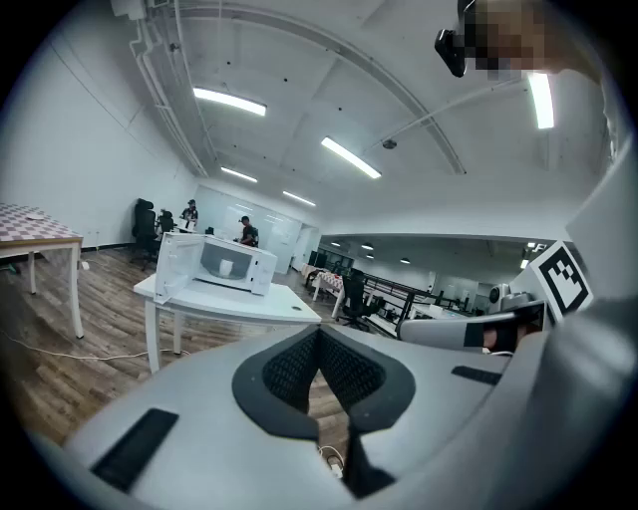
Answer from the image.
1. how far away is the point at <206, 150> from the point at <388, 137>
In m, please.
~5.460 m
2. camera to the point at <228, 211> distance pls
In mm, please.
~5134 mm
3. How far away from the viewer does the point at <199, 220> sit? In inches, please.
~184.4 in
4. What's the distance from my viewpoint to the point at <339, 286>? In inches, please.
~115.1 in
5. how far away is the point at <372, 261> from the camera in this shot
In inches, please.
~272.1 in
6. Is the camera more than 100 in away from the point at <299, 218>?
yes
